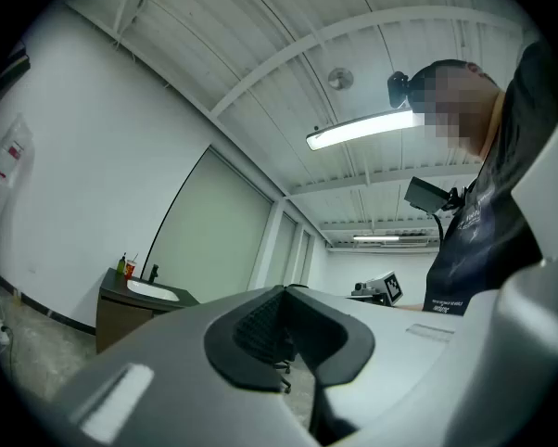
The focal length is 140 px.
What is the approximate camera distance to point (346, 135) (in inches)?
45.11

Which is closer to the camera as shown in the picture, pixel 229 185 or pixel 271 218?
pixel 229 185

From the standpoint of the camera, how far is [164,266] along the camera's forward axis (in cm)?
124.3

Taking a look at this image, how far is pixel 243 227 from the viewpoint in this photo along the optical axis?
2.160 meters

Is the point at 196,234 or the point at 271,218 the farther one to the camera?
the point at 271,218

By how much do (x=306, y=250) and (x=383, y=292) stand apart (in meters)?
3.692

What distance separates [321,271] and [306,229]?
1598 millimetres

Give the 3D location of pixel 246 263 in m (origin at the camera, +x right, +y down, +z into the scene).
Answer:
(-0.526, 0.645, 2.168)

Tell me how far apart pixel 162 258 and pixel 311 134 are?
80.25 inches

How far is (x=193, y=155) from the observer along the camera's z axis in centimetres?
139.2

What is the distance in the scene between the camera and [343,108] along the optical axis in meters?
1.142

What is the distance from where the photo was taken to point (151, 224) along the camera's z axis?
1.067 m

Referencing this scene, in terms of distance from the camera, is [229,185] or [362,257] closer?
[229,185]

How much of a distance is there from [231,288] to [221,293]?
0.532ft

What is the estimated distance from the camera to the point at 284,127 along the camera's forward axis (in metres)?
1.563

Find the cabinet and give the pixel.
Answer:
(124, 317)

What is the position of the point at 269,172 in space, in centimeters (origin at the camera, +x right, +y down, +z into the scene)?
(-15.7, -80.6, 215.2)

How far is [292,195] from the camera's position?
2.585 m
